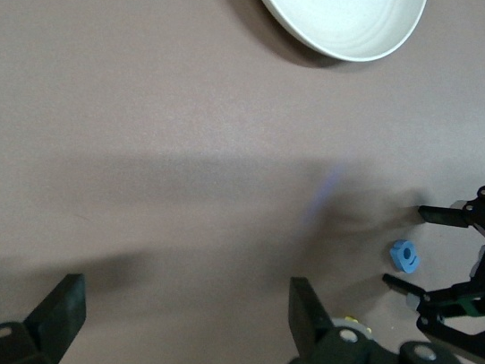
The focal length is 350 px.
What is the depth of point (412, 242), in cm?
34.5
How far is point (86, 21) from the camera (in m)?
0.200
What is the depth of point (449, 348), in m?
0.239
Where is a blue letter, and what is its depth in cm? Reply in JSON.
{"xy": [405, 254], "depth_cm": 33.2}
